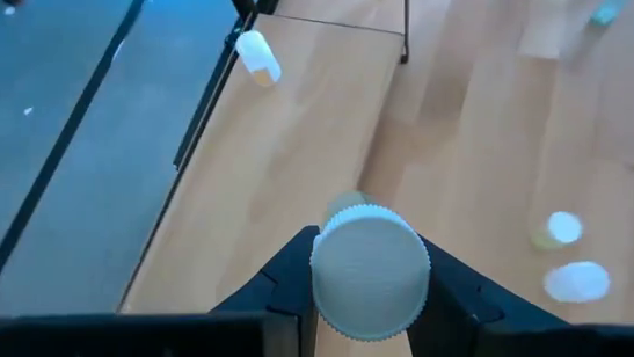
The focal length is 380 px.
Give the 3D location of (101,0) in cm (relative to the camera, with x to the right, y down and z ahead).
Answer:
(-111.5, -92.1, 197.1)

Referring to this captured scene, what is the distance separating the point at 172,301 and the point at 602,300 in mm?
426

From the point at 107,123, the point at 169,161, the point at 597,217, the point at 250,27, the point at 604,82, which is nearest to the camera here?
the point at 597,217

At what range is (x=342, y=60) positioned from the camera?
44.5cm

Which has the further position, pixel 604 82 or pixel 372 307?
pixel 604 82

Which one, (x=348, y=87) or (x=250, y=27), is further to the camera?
(x=250, y=27)

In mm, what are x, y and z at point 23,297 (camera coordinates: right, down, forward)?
(-1118, 454, 1452)

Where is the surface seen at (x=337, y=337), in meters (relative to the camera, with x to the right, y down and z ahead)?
(0.022, 0.166, 0.387)

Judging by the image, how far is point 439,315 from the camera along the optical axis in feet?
0.227

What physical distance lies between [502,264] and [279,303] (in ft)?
1.234

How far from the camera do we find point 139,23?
6.059 ft

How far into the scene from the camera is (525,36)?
45.6cm

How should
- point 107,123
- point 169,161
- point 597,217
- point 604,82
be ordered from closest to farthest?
point 597,217 → point 604,82 → point 169,161 → point 107,123

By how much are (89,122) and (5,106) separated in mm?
528

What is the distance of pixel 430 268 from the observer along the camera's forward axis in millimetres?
76

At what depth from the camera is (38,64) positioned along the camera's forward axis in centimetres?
189.9

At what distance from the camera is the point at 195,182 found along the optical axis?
0.431 metres

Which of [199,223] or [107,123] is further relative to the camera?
[107,123]

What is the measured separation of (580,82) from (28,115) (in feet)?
7.080

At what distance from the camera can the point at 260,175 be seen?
417 millimetres

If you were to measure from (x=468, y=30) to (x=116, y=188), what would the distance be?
147.4 centimetres

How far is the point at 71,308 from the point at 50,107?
963mm

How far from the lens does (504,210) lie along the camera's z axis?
1.290ft
